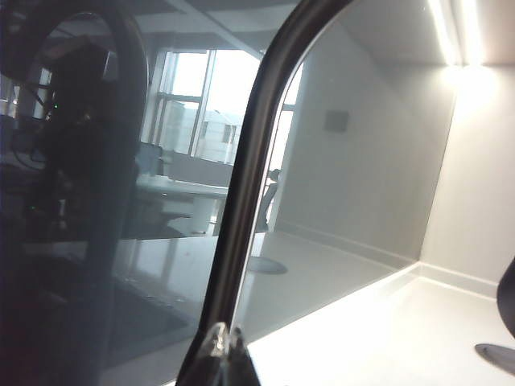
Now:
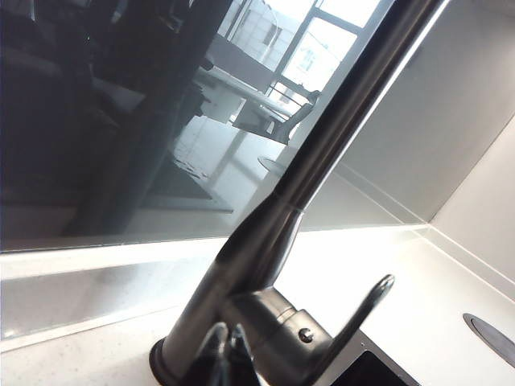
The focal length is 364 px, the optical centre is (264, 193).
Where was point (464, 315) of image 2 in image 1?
[477, 346]
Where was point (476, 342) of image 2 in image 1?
[495, 369]
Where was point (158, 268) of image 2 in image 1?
out of view
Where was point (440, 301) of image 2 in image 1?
[449, 339]
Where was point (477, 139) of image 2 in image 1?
[423, 173]
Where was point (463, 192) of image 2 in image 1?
[436, 221]
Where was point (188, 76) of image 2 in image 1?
[116, 245]
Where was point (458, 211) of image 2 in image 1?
[439, 240]
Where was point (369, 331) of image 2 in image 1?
out of view
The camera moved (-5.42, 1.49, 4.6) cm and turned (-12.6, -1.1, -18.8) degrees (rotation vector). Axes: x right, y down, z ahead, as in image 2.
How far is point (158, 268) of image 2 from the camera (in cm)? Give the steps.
Match in image 1: out of view, so can't triangulate
Estimated depth ≈ 26.4 cm
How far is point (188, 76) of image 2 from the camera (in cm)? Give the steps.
Match in image 1: (116, 245)
Lens distortion: small
Corrected for the turn = (116, 245) rotated by (12.6, 1.1, 18.8) degrees = (127, 117)
Parallax in x = 127 − 188 = -61 px
Pixels from centre = 127 − 264 = -137 px
Depth = (focal length × move right − pixels from centre × move ahead) ÷ parallax = (364 × (-5.42) − (-137) × 4.6) ÷ (-61) = (-1972.88 − (-630.2)) ÷ (-61) = -1342.68 ÷ (-61) = 22.0 cm
